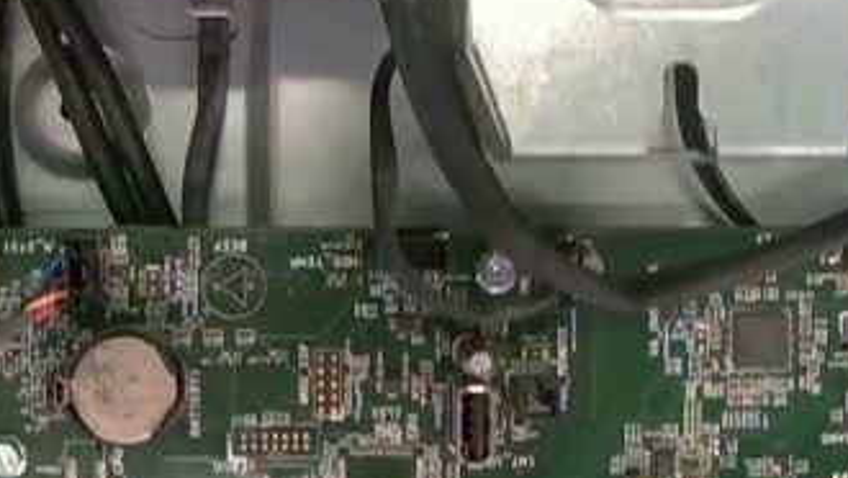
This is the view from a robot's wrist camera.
Operator: Splitting the photo down the middle, which half would be safe to throw away if the round coin battery located at [124, 391] is needed, right or left? Return JSON.
Robot: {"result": "right"}
Operator: Does the round coin battery located at [124, 391] fall inside the left half of the frame? Return JSON.
Robot: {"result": "yes"}
